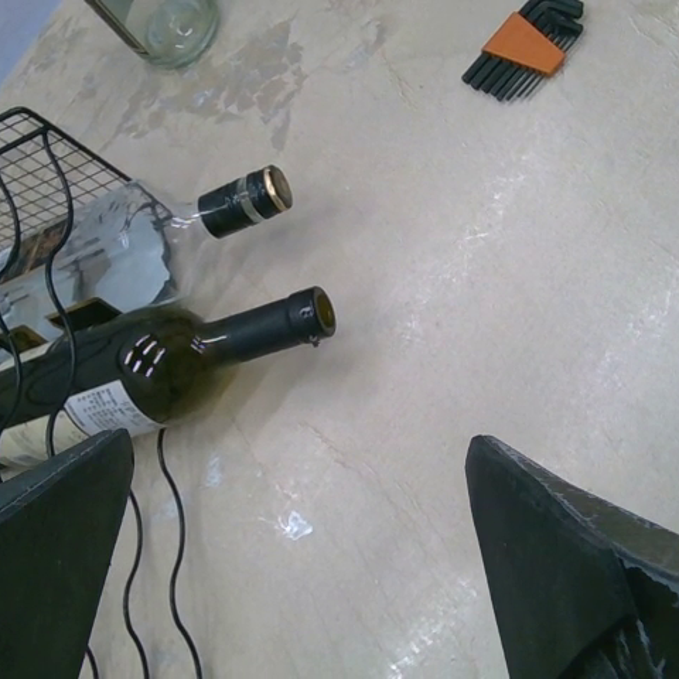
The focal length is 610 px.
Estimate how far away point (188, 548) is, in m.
0.395
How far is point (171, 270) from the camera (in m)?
0.447
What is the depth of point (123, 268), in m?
0.391
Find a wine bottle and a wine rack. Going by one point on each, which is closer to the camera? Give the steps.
Wine bottle: at (156, 354), depth: about 35.2 cm
Wine rack: at (31, 183), depth: about 54.8 cm
Depths: 35.2 < 54.8
Answer: wine bottle
